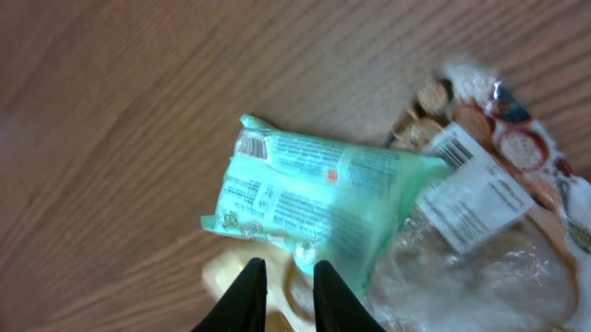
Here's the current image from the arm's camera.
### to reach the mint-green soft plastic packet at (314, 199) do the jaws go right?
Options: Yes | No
Yes

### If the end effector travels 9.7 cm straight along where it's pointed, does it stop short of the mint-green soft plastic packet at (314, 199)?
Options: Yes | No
No

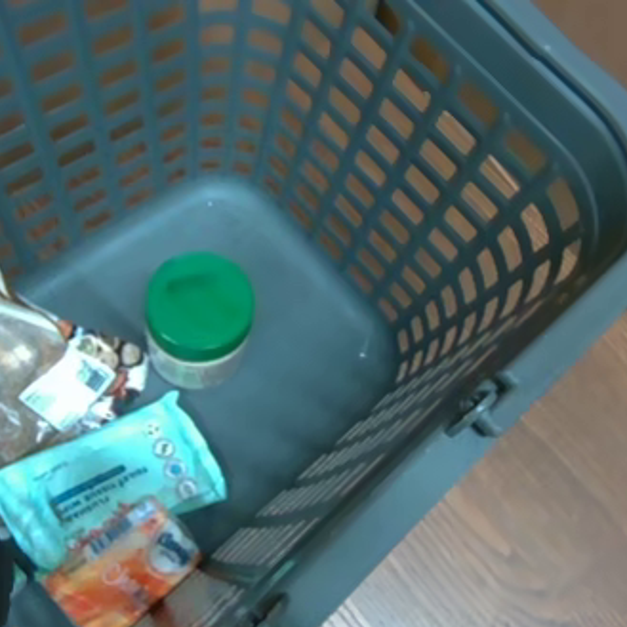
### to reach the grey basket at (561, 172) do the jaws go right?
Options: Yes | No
Yes

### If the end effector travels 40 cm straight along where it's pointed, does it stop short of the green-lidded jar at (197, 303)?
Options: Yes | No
No

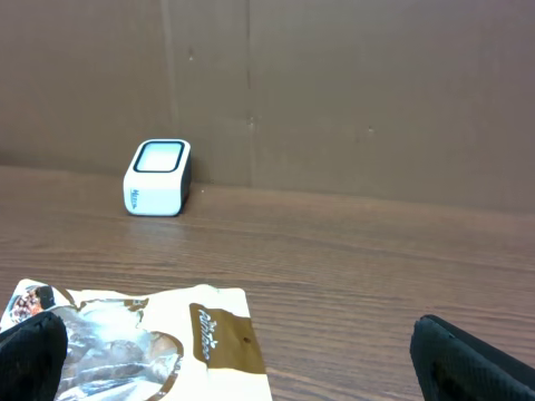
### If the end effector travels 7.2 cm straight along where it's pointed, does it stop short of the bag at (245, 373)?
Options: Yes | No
Yes

